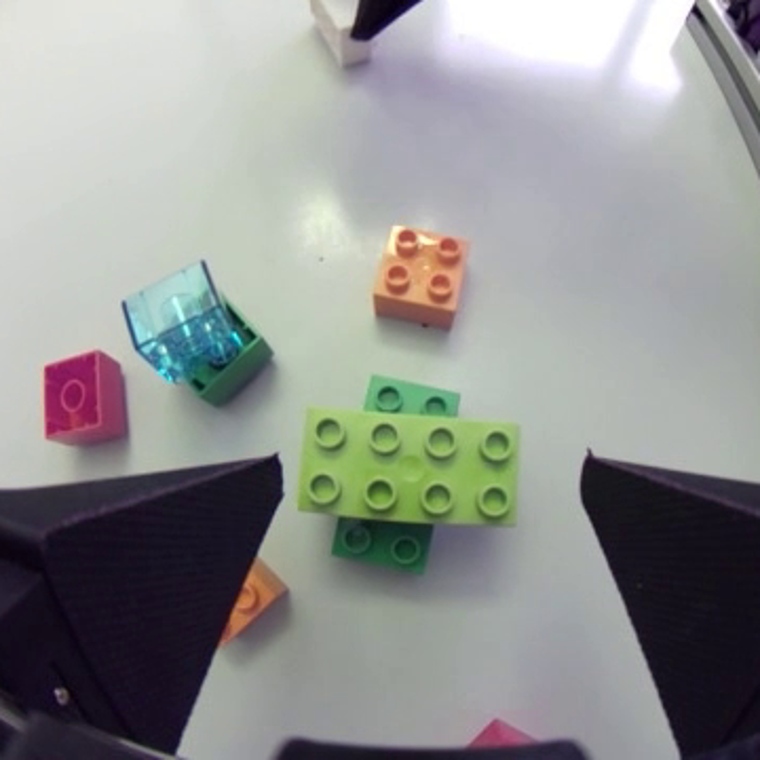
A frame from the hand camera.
Can u tell how long the lime two-by-four brick at pixel (406, 465) is
(A) 8.9cm
(B) 6.2cm
(C) 12.8cm
(D) 4.3cm
B
How far are the orange square brick at pixel (421, 275) and the darker green brick at pixel (400, 543) from each other?
(A) 5.6cm
(B) 9.5cm
B
In this image, is the lime two-by-four brick at pixel (406, 465) narrower than 2cm?
(A) Yes
(B) No
B
Let me know the depth of the small orange brick at pixel (258, 602).
(A) 28.8cm
(B) 6.3cm
(C) 13.5cm
C
